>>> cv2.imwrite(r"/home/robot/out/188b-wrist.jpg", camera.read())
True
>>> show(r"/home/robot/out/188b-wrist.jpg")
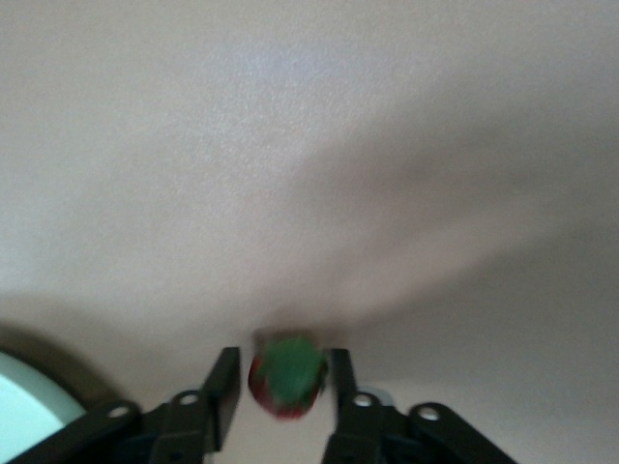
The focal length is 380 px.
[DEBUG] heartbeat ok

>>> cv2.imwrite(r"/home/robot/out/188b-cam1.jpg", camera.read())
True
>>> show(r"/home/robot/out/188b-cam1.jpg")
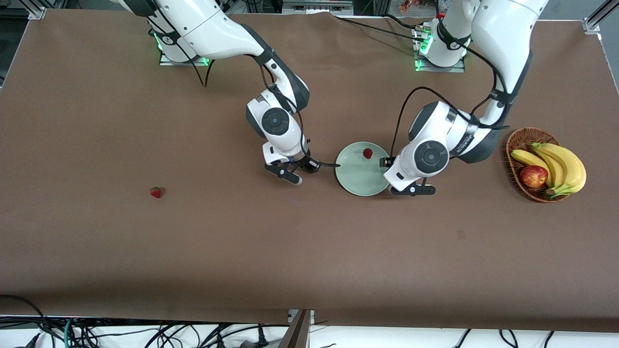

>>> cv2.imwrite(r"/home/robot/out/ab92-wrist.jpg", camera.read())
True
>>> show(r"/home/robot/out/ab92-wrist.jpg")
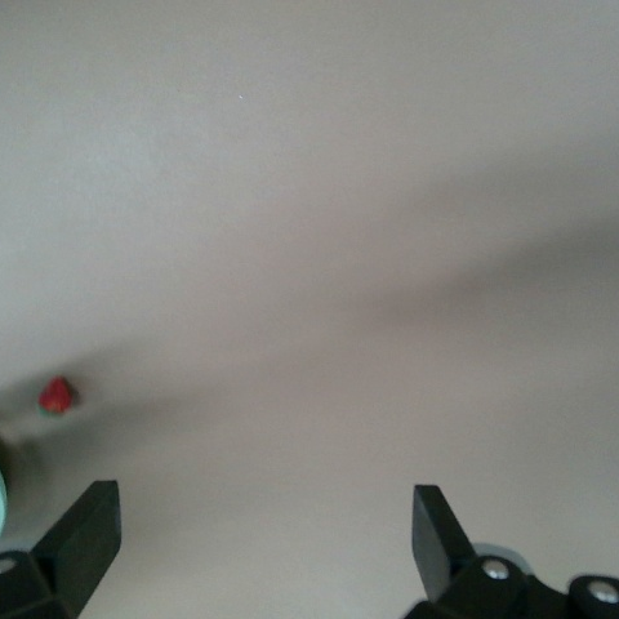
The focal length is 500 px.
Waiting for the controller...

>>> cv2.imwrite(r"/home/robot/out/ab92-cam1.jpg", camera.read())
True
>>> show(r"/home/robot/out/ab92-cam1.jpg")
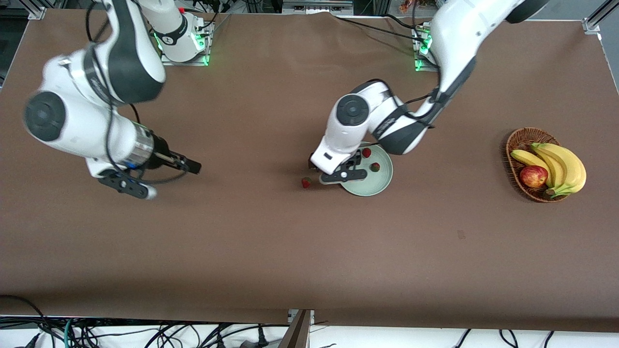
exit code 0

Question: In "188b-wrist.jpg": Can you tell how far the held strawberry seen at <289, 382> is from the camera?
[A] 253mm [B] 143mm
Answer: B

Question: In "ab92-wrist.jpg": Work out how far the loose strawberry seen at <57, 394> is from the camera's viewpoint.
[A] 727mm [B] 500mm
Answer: B

